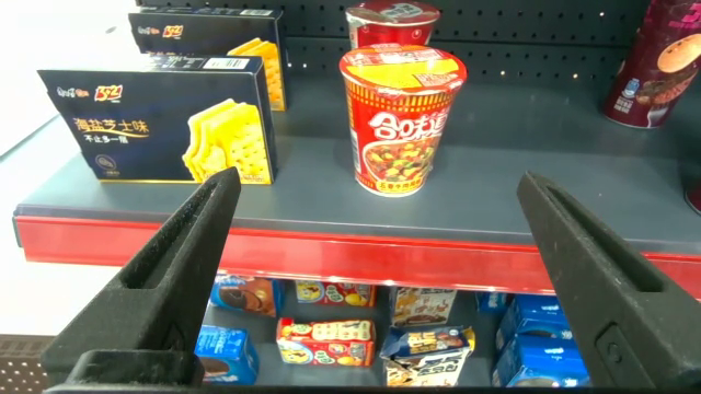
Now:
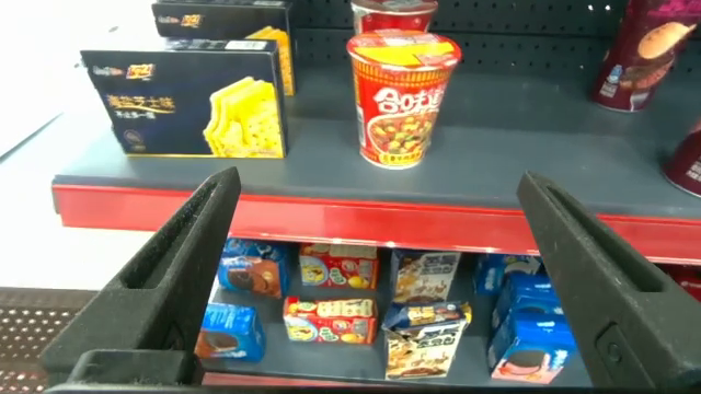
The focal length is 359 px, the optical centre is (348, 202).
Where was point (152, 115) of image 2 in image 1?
[125, 139]
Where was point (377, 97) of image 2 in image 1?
[373, 122]
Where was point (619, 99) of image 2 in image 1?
[635, 114]
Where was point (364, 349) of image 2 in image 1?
[362, 372]
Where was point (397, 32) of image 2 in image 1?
[395, 47]
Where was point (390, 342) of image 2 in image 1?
[389, 369]
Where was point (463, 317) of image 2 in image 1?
[467, 345]
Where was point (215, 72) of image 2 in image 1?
[192, 94]
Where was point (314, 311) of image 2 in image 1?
[309, 334]
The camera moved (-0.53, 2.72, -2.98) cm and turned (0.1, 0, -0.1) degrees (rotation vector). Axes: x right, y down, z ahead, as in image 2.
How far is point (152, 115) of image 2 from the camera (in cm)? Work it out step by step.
In image 1: (125, 139)
Lens distortion: small
Corrected for the turn = (125, 139) rotated by (-0.1, 0, 0.1) degrees = (125, 139)
Parallax in x = 125 - 152 = -27 px
Pixels from centre = 125 - 348 = -223 px
Depth = (focal length * move right - pixels from centre * move ahead) / parallax = (359 * (-0.53) - (-223) * (-2.98)) / (-27) = (-190.27 - 664.54) / (-27) = -854.81 / (-27) = 31.7 cm
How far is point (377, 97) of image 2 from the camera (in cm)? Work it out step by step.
In image 1: (373, 122)
Lens distortion: small
Corrected for the turn = (373, 122) rotated by (-0.1, 0, 0.1) degrees = (373, 123)
Parallax in y = 123 - 97 = 26 px
Pixels from centre = 123 - 202 = -79 px
Depth = (focal length * move down - pixels from centre * move ahead) / parallax = (359 * 2.72 - (-79) * (-2.98)) / 26 = (976.48 - 235.42) / 26 = 741.06 / 26 = 28.5 cm
